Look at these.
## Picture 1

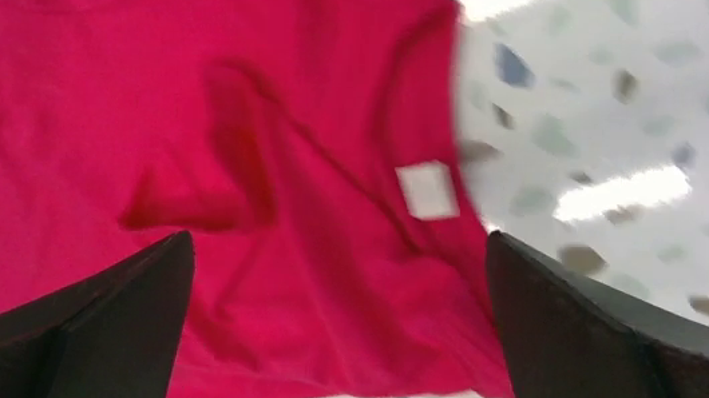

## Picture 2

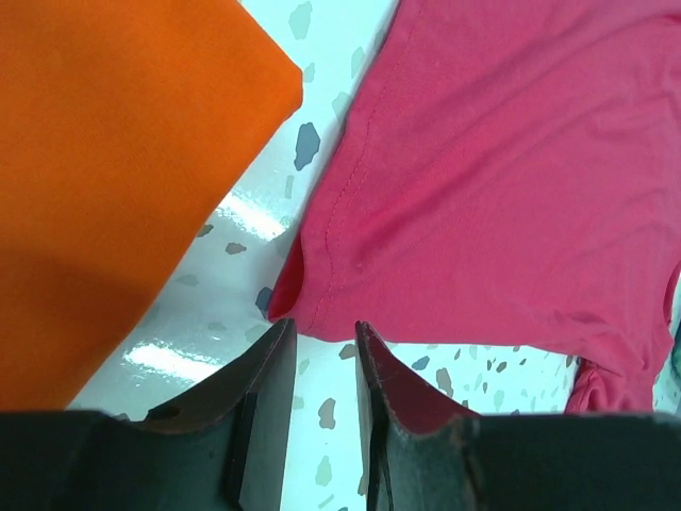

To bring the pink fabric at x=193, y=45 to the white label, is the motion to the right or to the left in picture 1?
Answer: Right.
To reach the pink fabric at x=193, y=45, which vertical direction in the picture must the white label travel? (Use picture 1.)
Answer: Up.
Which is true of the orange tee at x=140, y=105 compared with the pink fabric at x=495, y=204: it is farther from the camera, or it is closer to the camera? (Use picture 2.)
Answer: Closer.
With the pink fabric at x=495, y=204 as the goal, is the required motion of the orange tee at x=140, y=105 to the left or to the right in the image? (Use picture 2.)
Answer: Right.
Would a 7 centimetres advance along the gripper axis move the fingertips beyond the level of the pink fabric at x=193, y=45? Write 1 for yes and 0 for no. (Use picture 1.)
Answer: 0
